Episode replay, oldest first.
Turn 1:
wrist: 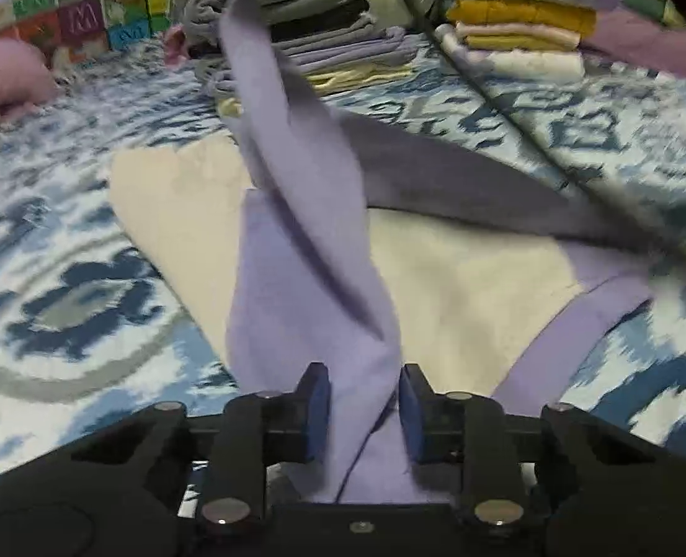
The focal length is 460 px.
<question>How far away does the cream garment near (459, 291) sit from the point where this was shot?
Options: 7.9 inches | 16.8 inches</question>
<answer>7.9 inches</answer>
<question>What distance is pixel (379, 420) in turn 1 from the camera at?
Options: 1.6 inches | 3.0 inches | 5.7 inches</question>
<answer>5.7 inches</answer>
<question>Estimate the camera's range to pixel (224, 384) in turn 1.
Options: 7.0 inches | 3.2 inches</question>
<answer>7.0 inches</answer>
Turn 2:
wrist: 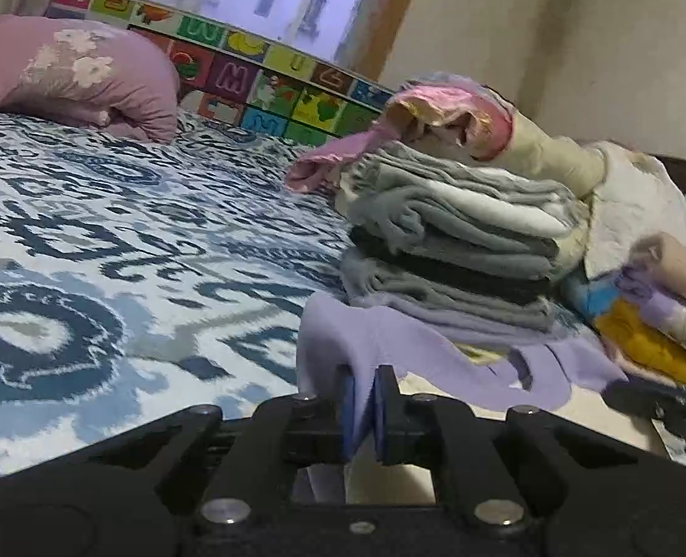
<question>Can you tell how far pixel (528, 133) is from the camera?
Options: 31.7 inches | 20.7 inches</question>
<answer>31.7 inches</answer>
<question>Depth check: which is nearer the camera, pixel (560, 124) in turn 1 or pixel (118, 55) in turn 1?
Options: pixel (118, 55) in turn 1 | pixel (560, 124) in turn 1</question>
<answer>pixel (560, 124) in turn 1</answer>
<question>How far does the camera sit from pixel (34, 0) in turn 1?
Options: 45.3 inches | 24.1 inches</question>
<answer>45.3 inches</answer>
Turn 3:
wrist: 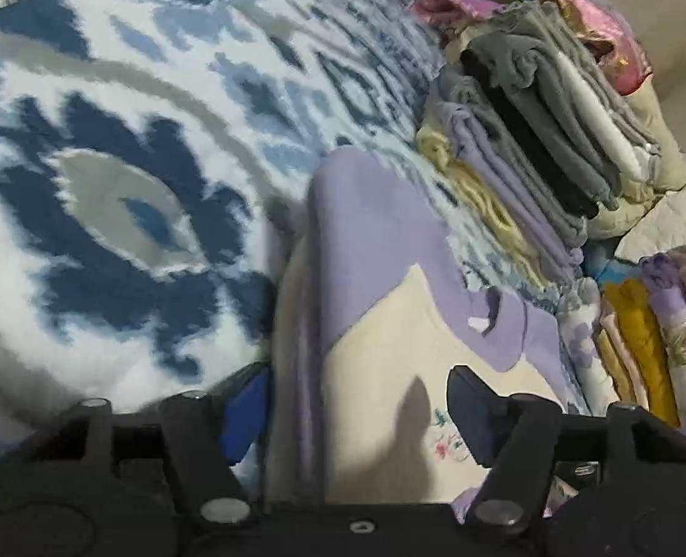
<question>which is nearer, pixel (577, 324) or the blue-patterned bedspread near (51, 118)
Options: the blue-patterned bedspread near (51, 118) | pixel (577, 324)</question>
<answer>the blue-patterned bedspread near (51, 118)</answer>
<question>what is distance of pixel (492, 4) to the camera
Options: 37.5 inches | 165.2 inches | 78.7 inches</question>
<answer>37.5 inches</answer>
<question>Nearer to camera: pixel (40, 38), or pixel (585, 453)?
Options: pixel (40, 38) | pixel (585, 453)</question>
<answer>pixel (585, 453)</answer>
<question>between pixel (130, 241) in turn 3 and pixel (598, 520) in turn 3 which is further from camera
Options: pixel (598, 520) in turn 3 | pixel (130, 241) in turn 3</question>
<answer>pixel (130, 241) in turn 3</answer>
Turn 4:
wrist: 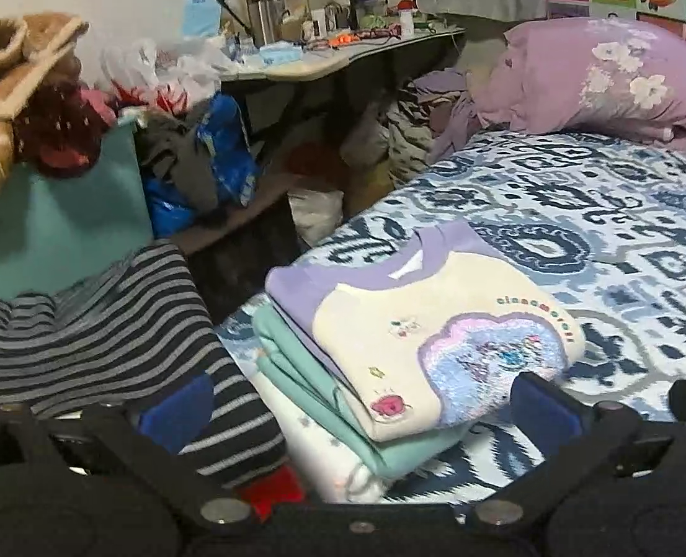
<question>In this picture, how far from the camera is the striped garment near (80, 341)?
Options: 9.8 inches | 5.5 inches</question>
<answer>9.8 inches</answer>
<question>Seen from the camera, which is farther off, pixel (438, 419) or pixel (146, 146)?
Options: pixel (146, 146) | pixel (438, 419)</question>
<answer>pixel (146, 146)</answer>
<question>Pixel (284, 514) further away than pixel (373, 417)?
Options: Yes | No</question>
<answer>No</answer>
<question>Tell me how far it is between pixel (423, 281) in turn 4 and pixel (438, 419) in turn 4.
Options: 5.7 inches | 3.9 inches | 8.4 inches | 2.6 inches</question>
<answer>5.7 inches</answer>
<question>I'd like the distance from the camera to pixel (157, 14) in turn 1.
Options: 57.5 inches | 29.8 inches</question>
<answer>57.5 inches</answer>
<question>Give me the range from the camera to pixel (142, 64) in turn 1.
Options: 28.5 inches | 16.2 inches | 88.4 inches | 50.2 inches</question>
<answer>50.2 inches</answer>
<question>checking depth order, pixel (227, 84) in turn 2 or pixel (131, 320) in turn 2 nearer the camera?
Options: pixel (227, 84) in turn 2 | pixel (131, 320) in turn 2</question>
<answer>pixel (131, 320) in turn 2</answer>
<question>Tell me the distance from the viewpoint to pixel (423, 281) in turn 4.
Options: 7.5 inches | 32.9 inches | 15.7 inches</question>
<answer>15.7 inches</answer>
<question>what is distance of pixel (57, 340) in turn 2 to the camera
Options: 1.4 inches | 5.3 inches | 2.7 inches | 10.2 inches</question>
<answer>10.2 inches</answer>
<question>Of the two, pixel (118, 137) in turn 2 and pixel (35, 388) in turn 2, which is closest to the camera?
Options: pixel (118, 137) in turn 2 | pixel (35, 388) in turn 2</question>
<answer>pixel (35, 388) in turn 2</answer>
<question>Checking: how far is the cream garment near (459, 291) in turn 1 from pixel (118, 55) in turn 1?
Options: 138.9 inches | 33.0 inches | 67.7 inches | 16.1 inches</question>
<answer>67.7 inches</answer>
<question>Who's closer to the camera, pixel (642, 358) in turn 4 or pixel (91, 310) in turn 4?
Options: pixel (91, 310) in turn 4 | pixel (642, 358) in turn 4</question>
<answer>pixel (91, 310) in turn 4</answer>
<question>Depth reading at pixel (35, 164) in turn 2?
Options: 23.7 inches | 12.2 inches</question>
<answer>23.7 inches</answer>
